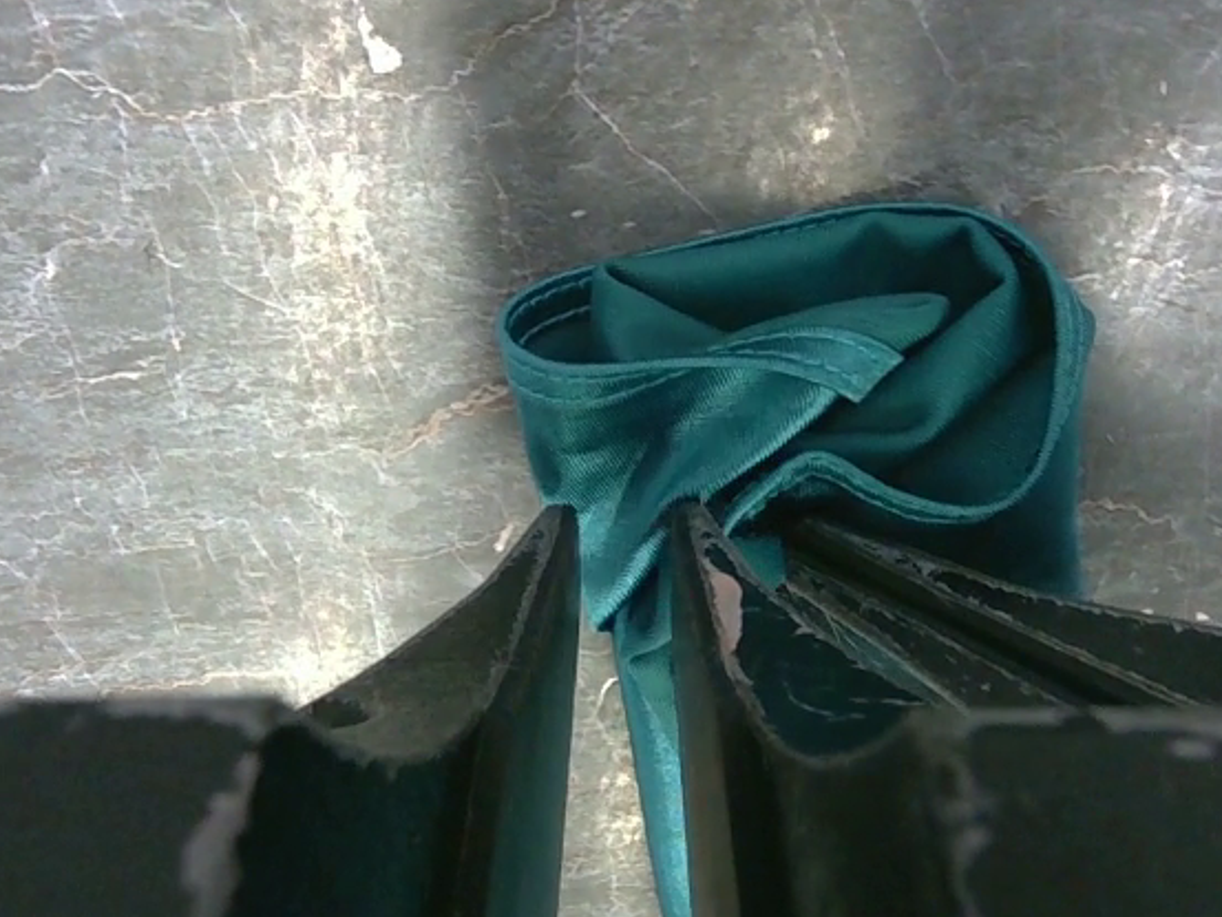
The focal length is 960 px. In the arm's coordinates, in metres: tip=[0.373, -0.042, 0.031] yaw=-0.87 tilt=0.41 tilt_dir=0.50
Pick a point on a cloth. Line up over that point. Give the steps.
Cloth: at (823, 361)
Where the gripper would land: (611, 458)
Error right in the image ~ 0.029 m
Error up in the image ~ 0.028 m
Image right, in the arm's axes = (cos(yaw), sin(yaw)) = (cos(-0.87), sin(-0.87)) = (0.645, -0.764)
Image up, in the arm's axes = (-sin(yaw), cos(yaw)) = (0.764, 0.645)
Move = error right * image right + error up * image up = 0.029 * (0.645, -0.764) + 0.028 * (0.764, 0.645) = (0.040, -0.004) m
Target = tip + move = (0.373, -0.042) + (0.040, -0.004) = (0.413, -0.046) m
Length of the move = sqrt(0.040**2 + (-0.004)**2) = 0.040 m
Already lined up (within 0.02 m)? 0.040 >= 0.02, so no
